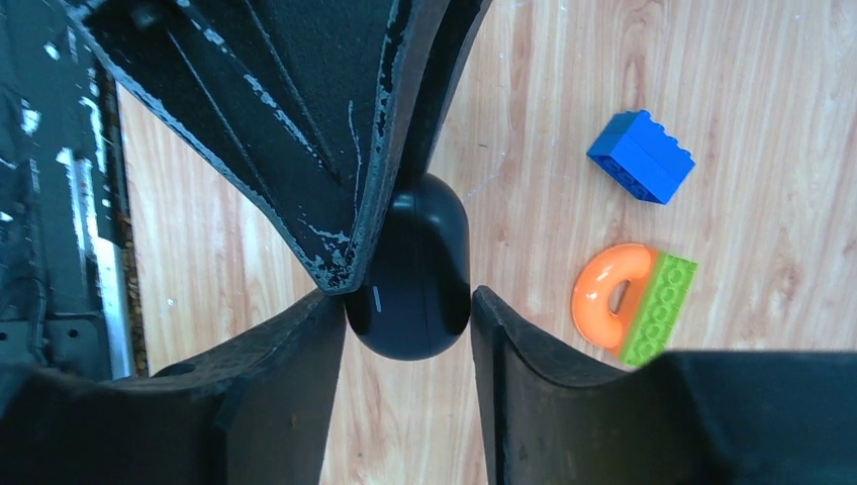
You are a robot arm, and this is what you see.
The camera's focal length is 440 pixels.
Depth-wise, along the approach, the green brick located at column 662, row 302 lies in front of the fingers by 10.2 cm.
For the fingers to line up with the green brick located at column 662, row 302, the hand should shift 19.6 cm right.
